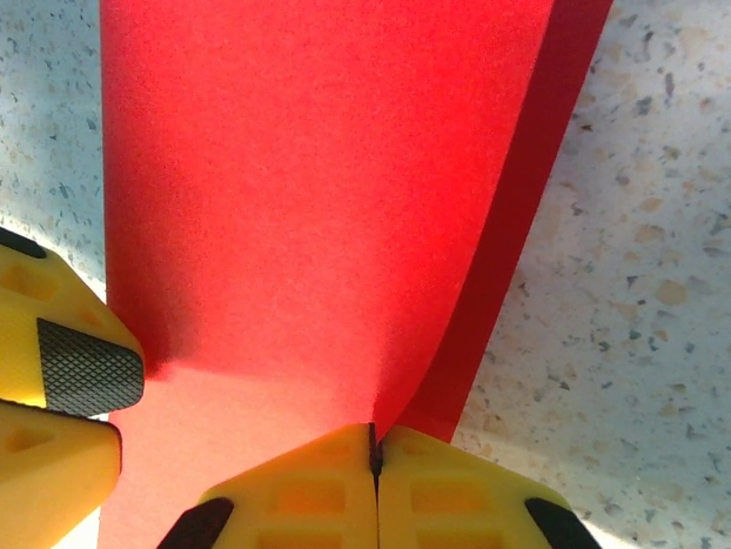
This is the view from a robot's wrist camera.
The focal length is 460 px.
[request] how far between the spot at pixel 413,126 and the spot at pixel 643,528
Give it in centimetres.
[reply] ~8.3 centimetres
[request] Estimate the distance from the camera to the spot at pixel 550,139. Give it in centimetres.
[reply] ~7.5 centimetres
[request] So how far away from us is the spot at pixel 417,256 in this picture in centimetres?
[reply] ~8.2 centimetres
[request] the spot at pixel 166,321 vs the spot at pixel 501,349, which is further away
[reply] the spot at pixel 166,321
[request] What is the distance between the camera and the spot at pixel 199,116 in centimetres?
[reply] ~9.2 centimetres
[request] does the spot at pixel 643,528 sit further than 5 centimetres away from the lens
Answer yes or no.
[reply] yes
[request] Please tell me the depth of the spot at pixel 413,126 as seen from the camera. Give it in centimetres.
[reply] ~7.6 centimetres
